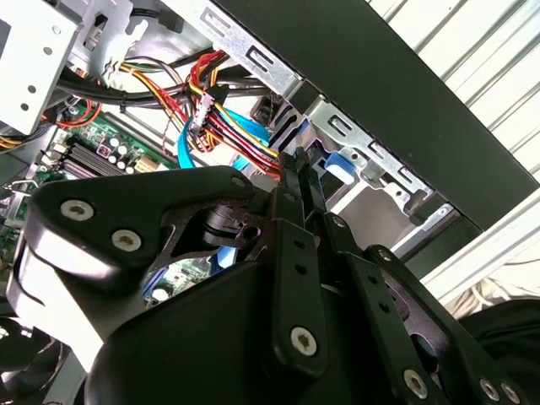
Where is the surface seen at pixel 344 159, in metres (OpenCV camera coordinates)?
(0.040, -0.022, 0.176)

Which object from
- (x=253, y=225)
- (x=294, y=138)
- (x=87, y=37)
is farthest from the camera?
(x=87, y=37)

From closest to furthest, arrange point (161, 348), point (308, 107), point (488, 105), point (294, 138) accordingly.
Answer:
point (161, 348)
point (308, 107)
point (294, 138)
point (488, 105)

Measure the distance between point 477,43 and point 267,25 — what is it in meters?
0.26

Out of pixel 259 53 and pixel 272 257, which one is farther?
pixel 259 53

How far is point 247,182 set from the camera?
124 millimetres

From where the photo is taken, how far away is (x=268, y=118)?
0.27 meters

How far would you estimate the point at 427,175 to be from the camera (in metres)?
0.17

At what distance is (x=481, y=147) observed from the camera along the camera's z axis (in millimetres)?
158

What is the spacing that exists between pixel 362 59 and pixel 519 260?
434 millimetres

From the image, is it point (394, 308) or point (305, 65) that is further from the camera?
point (305, 65)

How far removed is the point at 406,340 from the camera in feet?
0.26

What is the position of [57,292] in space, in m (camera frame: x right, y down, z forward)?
(-0.045, 0.019, 0.070)

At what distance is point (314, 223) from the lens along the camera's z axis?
13.6 cm

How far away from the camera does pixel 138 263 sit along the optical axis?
0.07m

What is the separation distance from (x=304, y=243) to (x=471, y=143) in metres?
0.11

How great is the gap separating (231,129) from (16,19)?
105 millimetres

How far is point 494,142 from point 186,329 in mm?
162

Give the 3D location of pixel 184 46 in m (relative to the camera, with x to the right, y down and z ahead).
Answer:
(-0.073, -0.133, 0.285)

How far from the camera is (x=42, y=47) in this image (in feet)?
0.46

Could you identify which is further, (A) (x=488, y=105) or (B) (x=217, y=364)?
(A) (x=488, y=105)

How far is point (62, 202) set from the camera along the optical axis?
72mm

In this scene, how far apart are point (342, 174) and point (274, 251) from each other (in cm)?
9.7
